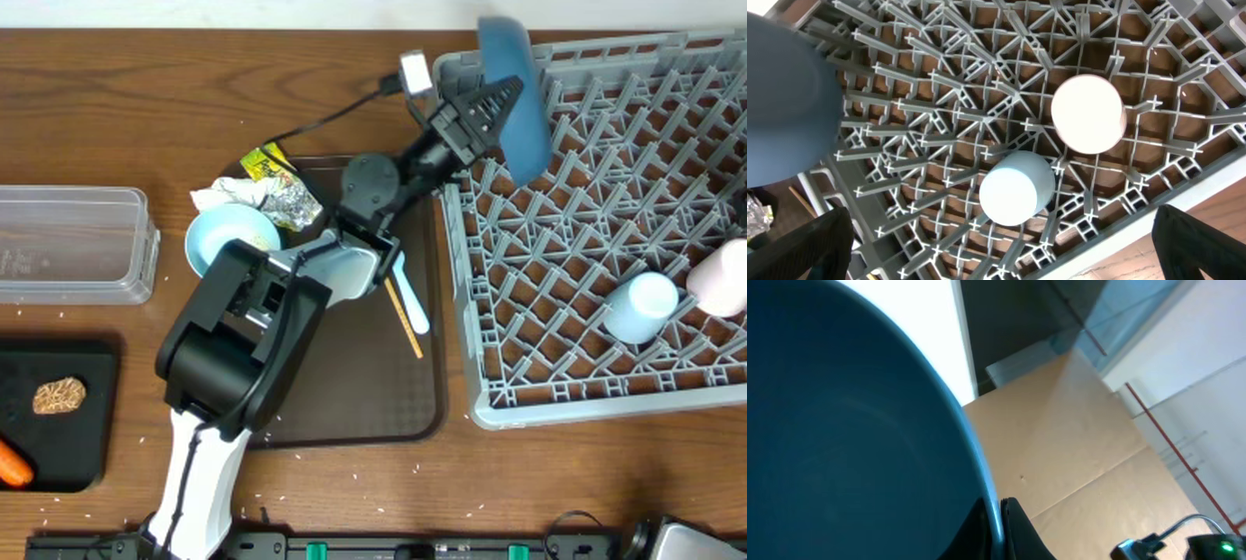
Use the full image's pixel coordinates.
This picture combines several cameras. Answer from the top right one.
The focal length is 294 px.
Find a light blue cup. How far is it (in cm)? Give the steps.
Pixel: (1016, 187)
Endpoints: (997, 164), (1036, 213)
Size in the image = sqrt((1036 - 997)^2 + (213 - 164)^2) = 63 px
Real size ≈ 5.9 cm
Distance = focal length * real size / size in the image = 294 * 5.9 / 63 = 27.5 cm
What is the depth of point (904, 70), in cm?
38.9
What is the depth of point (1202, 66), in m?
0.256
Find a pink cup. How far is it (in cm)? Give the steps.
Pixel: (1087, 113)
Endpoints: (1055, 128), (1120, 100)
Size in the image = sqrt((1120 - 1055)^2 + (128 - 100)^2) = 71 px
Real size ≈ 5.8 cm
Distance = focal length * real size / size in the image = 294 * 5.8 / 71 = 24.0 cm
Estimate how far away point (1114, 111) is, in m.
0.239
